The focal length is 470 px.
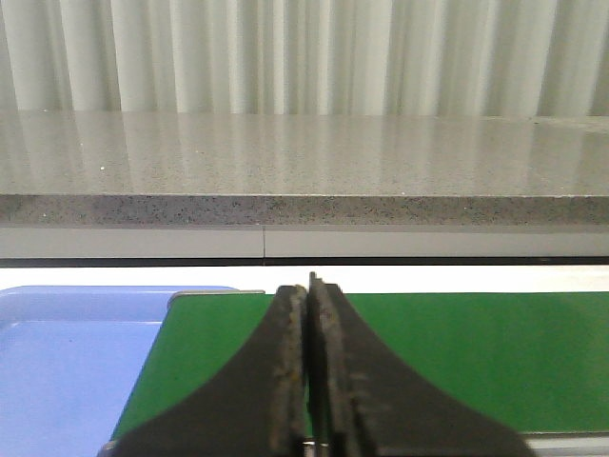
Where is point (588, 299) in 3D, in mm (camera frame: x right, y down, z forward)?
(233, 76, 388)

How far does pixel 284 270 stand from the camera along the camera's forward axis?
1.900ft

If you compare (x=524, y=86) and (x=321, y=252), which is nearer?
(x=321, y=252)

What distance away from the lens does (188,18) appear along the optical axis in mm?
1028

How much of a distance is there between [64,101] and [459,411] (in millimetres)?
1241

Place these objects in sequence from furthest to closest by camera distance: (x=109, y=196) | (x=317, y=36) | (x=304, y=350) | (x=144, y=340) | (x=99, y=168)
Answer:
(x=317, y=36)
(x=99, y=168)
(x=109, y=196)
(x=144, y=340)
(x=304, y=350)

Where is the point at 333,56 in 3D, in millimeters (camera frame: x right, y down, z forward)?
(63, -338, 1051)

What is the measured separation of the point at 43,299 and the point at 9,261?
0.165 m

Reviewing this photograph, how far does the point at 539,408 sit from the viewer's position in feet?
0.893

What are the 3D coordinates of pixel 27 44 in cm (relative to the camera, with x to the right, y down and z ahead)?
(-61.6, -36.1, 104.2)

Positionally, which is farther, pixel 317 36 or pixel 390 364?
pixel 317 36

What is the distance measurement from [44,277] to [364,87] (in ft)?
2.517

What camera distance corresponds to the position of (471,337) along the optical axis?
1.109 feet

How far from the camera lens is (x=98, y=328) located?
17.92 inches

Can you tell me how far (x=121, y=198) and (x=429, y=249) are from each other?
15.05 inches

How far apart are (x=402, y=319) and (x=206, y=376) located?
0.152 meters

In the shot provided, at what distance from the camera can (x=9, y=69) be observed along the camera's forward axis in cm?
106.4

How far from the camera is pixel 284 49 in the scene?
3.435ft

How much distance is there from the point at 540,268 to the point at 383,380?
0.578m

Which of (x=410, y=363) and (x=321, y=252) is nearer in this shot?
(x=410, y=363)

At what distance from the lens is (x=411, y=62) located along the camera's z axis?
3.484ft

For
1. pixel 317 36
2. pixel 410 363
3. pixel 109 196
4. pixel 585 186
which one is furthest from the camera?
pixel 317 36

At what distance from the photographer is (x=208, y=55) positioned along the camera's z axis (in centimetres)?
107.0
